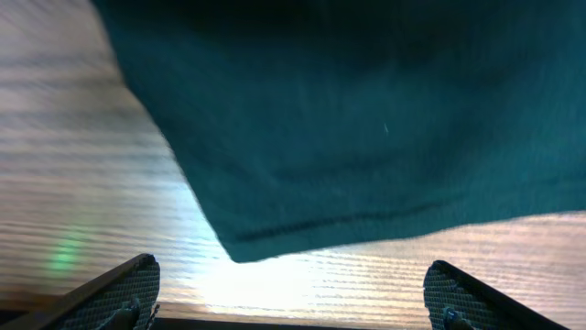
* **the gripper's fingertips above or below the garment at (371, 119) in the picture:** below
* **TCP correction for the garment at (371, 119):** 1.0 in to the right / 1.7 in up
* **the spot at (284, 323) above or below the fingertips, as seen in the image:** below
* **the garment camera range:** 3.7 in
